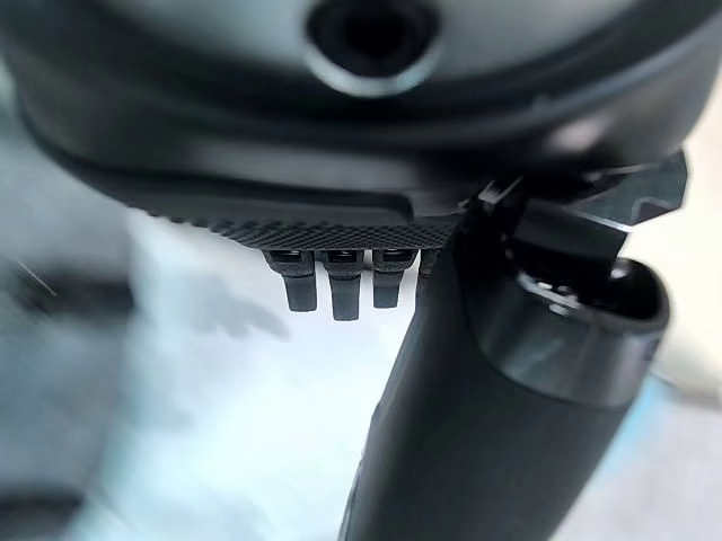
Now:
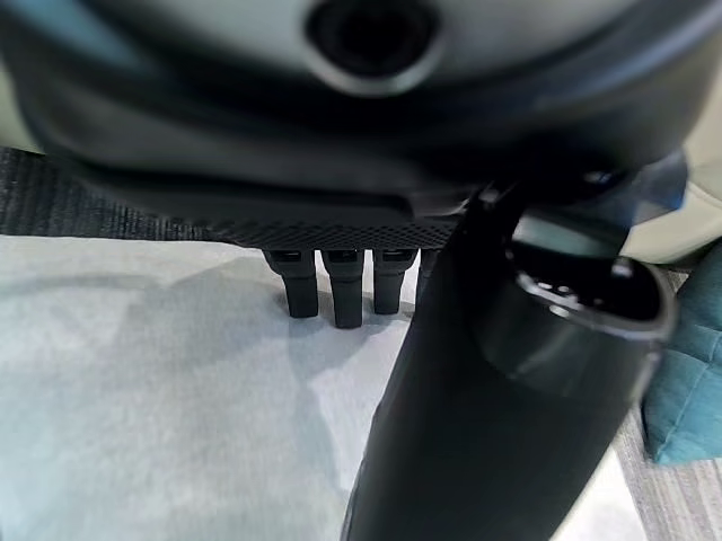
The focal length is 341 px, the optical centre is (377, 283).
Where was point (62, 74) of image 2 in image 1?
on the gripper
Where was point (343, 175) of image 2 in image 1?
on the gripper
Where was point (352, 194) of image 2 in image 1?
on the gripper
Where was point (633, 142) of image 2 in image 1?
on the gripper
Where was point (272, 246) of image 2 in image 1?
on the gripper
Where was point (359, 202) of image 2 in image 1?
on the gripper
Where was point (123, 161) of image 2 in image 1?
on the gripper
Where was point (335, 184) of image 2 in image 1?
on the gripper
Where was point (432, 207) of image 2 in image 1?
on the gripper
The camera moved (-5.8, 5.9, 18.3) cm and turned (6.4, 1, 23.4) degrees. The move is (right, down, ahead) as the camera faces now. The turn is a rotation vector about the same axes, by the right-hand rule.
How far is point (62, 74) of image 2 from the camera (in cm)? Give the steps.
Same point in image 1: it moves with the camera, so can't triangulate
Depth by eye ≈ 4.8 cm
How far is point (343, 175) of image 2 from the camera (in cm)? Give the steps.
Same point in image 1: it moves with the camera, so can't triangulate
Depth by eye ≈ 6.4 cm
